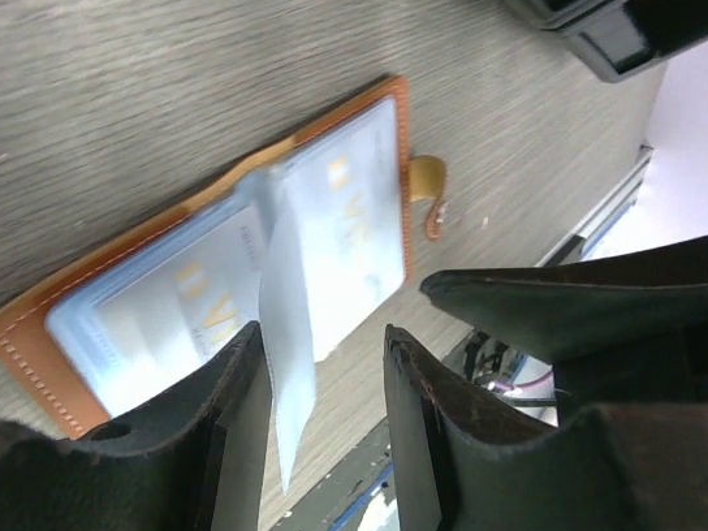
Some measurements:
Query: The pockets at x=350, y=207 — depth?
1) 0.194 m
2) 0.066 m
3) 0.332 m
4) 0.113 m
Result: 1
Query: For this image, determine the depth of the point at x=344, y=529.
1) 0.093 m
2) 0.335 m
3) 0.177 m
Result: 2
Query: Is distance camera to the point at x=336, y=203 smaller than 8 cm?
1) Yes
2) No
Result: 2
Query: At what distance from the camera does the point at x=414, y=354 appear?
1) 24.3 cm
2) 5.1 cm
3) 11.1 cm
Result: 3
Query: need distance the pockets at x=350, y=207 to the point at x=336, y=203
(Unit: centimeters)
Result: 0.9 cm.
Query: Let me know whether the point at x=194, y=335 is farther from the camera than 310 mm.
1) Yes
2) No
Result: 2
